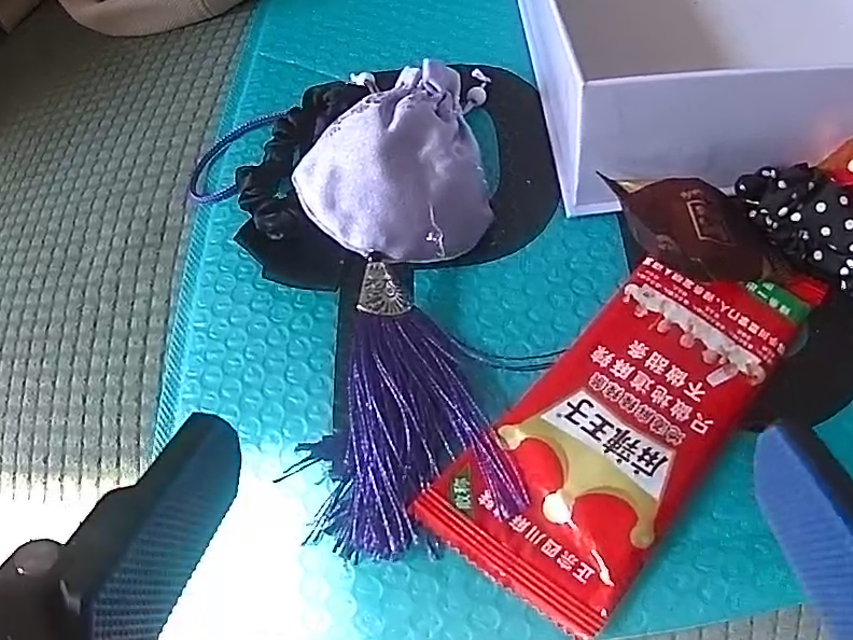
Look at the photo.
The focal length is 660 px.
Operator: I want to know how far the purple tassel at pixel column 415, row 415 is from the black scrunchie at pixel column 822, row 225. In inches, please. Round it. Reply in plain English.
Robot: The Euclidean distance from the purple tassel at pixel column 415, row 415 to the black scrunchie at pixel column 822, row 225 measures 6 inches.
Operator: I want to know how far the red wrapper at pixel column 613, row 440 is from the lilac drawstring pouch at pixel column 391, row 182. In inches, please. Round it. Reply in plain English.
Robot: The Euclidean distance from the red wrapper at pixel column 613, row 440 to the lilac drawstring pouch at pixel column 391, row 182 measures 4 inches.
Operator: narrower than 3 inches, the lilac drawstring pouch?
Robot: Yes
